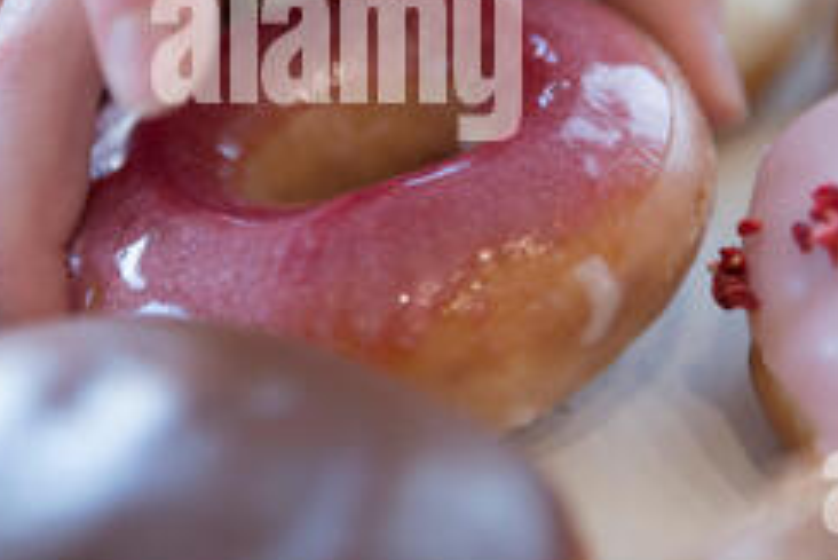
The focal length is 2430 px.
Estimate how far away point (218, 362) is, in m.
0.264
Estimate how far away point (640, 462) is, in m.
0.315
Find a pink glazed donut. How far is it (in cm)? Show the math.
Position in the image: (424, 214)
Endpoints: (73, 249), (705, 194)
Apparent size = √((705 − 73)² + (249 − 194)²) = 634 px
Real size ≈ 8.1 cm
Depth = focal length × real size / apparent size = 2430 × 8.1 / 634 = 31.0 cm
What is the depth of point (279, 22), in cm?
35.1
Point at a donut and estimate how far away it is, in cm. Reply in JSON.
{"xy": [135, 465], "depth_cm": 25.2}
